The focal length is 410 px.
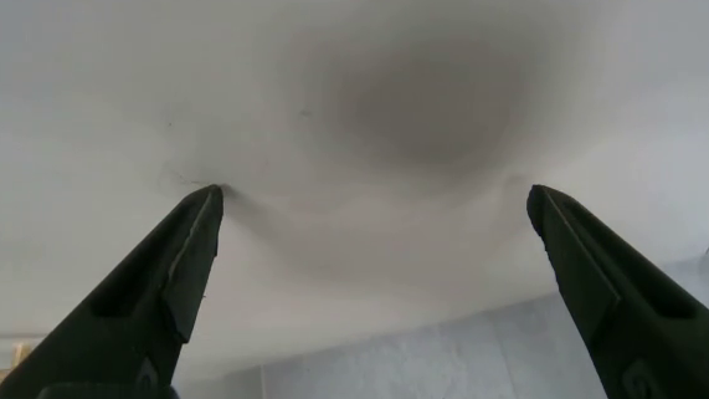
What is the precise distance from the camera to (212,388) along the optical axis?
2.711 feet

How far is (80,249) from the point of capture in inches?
7.87

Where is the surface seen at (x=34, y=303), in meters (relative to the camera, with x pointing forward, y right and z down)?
(0.252, -0.205, 0.067)

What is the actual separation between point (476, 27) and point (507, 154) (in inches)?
3.38

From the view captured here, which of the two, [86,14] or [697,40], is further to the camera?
[697,40]

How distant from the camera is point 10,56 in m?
0.100

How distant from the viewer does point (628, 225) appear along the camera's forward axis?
0.338 m

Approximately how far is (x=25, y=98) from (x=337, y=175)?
0.112m

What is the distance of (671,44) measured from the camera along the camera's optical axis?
0.478ft

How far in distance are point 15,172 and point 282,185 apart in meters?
0.096

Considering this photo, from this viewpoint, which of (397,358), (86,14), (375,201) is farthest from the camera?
(397,358)

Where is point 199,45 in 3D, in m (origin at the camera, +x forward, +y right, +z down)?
(0.109, -0.042, -0.042)

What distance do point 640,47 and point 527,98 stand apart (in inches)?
1.56

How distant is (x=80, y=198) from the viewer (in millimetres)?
161

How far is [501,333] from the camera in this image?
69.7 cm

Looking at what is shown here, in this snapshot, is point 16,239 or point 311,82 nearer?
point 311,82

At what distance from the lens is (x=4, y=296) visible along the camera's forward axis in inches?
9.19

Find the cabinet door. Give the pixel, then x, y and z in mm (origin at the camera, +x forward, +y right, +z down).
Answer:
(363,118), at (150, 3, -30)
